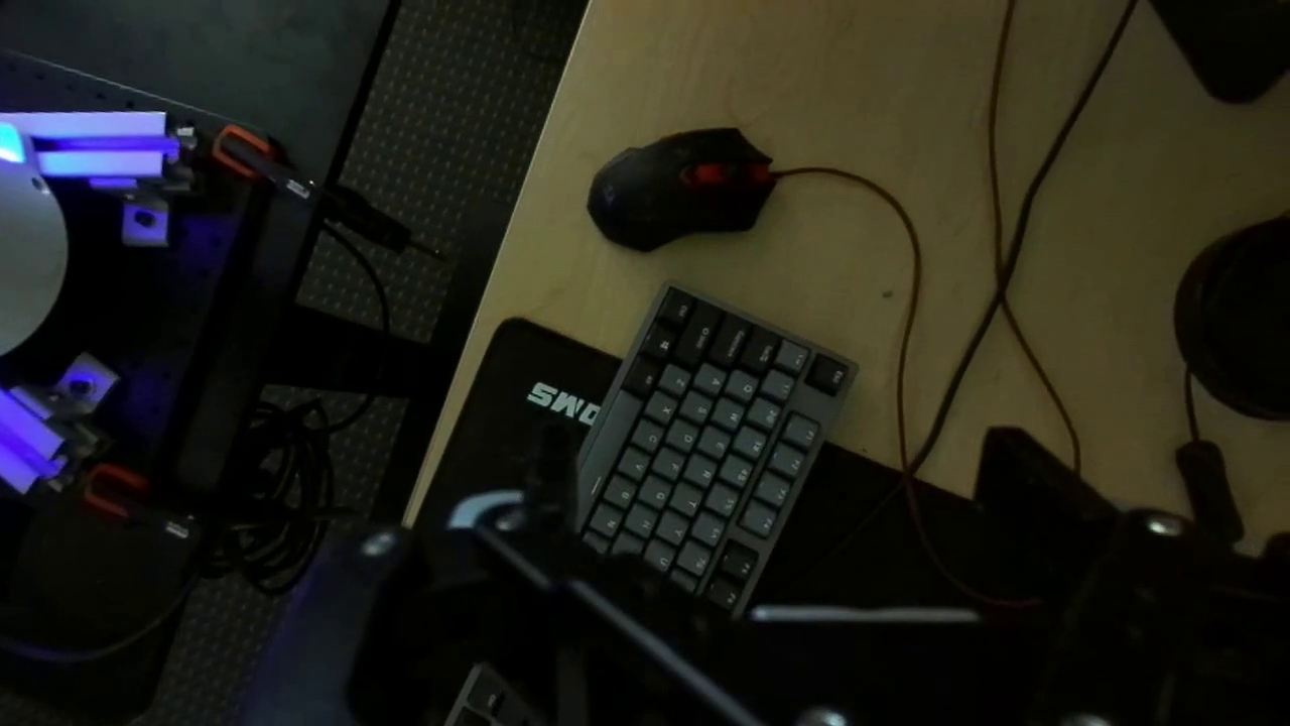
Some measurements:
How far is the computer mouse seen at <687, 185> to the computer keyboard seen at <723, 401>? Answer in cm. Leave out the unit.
13.6
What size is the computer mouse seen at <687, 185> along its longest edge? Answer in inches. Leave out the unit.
4.7
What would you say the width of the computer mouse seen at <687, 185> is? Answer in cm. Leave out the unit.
6.2
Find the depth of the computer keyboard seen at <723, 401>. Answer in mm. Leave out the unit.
448
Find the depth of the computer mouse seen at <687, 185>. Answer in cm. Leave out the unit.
45.9
